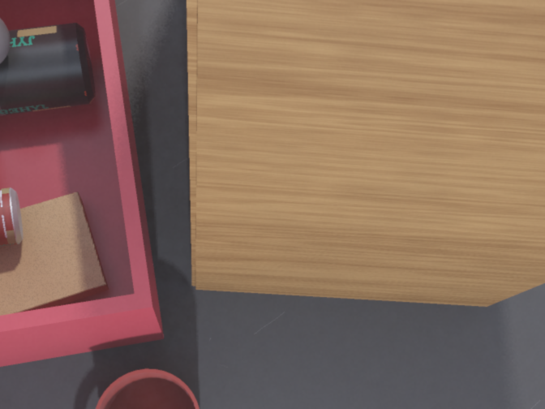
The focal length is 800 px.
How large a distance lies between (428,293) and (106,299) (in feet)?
1.080

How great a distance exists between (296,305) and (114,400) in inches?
7.84

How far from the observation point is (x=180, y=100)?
850mm

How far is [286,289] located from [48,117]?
307 mm

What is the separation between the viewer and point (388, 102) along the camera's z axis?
1.076 feet

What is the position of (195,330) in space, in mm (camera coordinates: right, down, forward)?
(-76, 125, 787)

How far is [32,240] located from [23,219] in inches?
0.90

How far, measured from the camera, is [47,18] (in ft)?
2.815

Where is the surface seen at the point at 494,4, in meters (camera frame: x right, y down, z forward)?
(0.069, -0.063, 0.251)

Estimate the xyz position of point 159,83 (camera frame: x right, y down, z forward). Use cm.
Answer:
(-12.1, -13.0, 85.3)

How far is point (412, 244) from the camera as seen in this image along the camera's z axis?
570 millimetres

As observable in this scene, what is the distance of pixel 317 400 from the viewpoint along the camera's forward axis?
0.780 m

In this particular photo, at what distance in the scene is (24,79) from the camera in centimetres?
76.0

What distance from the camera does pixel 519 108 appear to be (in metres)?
0.328

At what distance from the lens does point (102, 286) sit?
0.759 meters

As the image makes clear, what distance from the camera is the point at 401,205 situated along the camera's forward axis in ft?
1.557

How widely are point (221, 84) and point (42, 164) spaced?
541 millimetres
